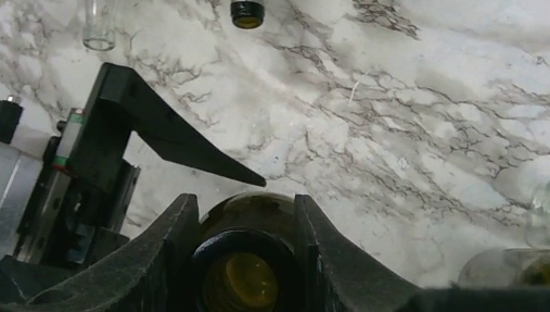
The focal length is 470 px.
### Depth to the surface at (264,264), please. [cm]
Roughly 11.8 centimeters.

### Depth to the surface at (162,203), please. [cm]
Roughly 46.7 centimeters.

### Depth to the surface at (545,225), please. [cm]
Roughly 38.2 centimeters.

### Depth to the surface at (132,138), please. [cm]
Roughly 48.7 centimeters.

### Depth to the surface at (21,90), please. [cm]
Roughly 53.5 centimeters.

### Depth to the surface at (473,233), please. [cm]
Roughly 39.3 centimeters.

